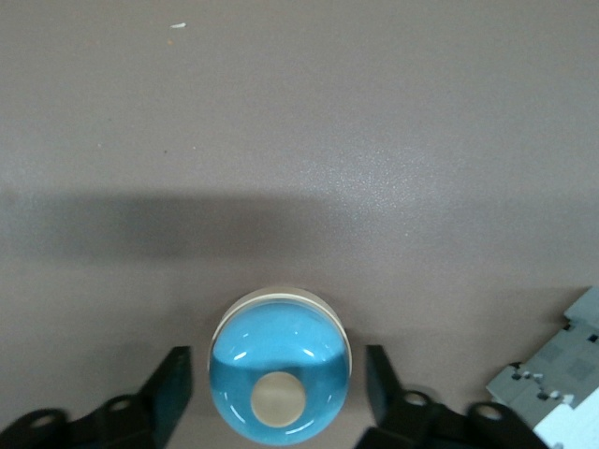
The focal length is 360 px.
In this image, the depth of the blue bell at x=279, y=376 is roughly 127 mm.
From where the picture was taken, point x=210, y=311 is about 164 mm away.
The z-distance from the camera to point x=35, y=373 is 162 mm.
In camera coordinates, point x=359, y=424 has a depth of 170 mm.
The camera sees point x=289, y=194 at a depth of 163 mm.
In the real scene, point x=359, y=424 and point x=289, y=194 are separated by 113 mm, point to point.
